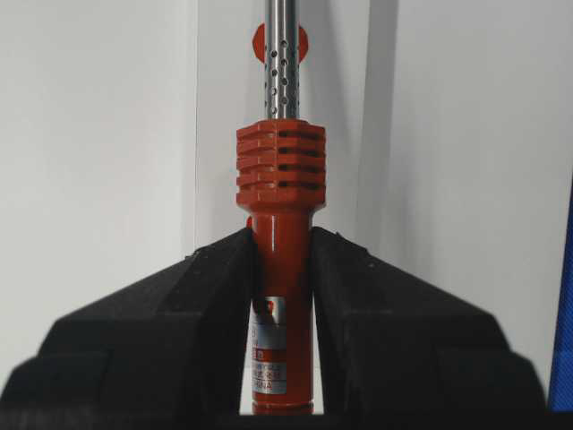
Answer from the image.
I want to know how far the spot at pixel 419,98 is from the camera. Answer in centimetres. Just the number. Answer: 21.3
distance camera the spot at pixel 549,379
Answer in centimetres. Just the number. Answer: 22.6
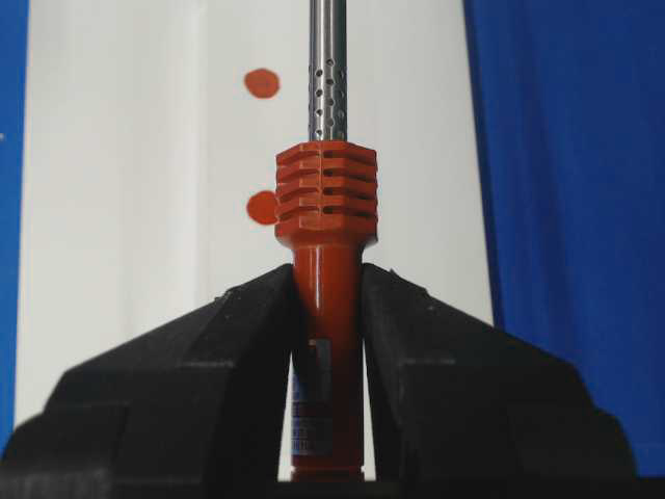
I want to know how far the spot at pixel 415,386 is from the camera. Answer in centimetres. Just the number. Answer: 7.9
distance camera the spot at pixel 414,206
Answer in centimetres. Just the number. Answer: 34.0
